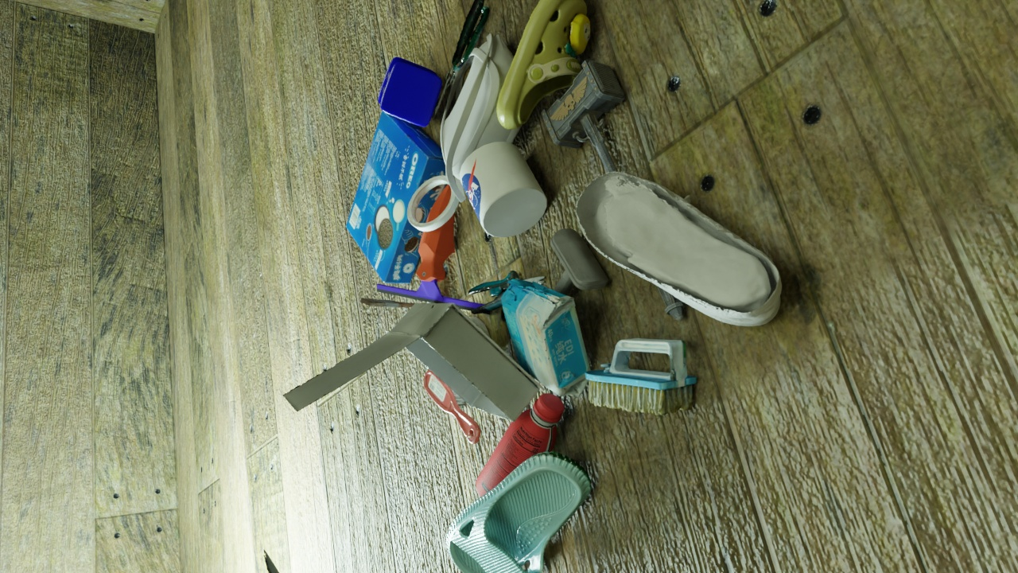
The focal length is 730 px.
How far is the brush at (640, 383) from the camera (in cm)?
79.4
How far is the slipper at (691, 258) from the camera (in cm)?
73.0
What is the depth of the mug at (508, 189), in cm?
98.2
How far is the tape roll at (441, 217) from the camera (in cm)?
111.3
